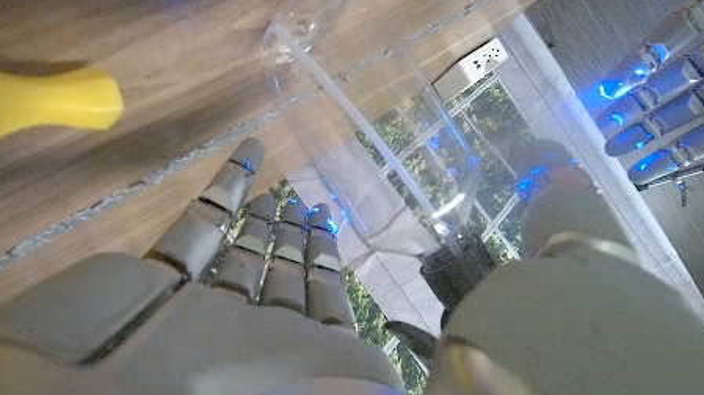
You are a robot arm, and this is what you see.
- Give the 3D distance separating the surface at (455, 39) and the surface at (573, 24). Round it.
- Straight line: 140 centimeters.
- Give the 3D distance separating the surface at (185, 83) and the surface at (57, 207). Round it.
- Straight line: 8 centimeters.
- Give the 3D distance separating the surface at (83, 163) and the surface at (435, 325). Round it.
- Straight line: 53 centimeters.
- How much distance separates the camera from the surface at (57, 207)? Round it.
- About 15 centimeters from the camera.
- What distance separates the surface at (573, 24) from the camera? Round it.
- Approximately 156 centimeters.
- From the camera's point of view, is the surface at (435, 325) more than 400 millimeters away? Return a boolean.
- true
